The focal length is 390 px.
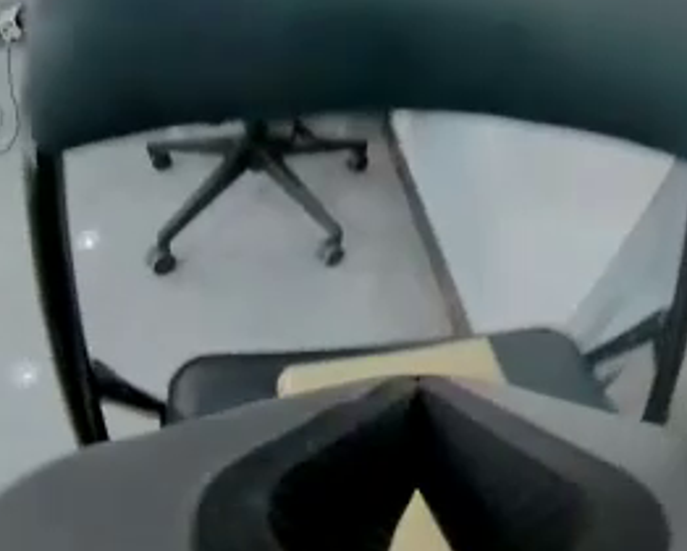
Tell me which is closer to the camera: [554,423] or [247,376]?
[554,423]

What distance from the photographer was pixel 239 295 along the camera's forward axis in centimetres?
85.4

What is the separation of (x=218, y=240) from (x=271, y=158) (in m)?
0.228

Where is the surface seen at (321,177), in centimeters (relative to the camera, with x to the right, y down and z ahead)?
(-6.7, -27.5, 109.7)

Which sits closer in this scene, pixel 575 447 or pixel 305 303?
pixel 575 447

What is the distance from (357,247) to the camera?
96.3 centimetres

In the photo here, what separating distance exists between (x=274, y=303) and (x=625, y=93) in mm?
758

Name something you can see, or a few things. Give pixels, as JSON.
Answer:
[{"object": "booklet", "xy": [386, 368]}]

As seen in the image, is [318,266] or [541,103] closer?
[541,103]

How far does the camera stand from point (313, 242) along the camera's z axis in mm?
957

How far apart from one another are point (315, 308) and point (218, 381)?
51.6 cm

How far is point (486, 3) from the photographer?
0.490 ft

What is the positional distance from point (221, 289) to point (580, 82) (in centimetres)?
79.7

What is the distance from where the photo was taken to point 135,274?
2.838 ft

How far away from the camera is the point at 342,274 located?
2.990 ft

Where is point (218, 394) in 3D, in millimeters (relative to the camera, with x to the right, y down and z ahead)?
(-104, 101, 336)

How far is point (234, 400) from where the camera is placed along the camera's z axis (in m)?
0.333

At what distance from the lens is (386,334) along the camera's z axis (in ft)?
2.749
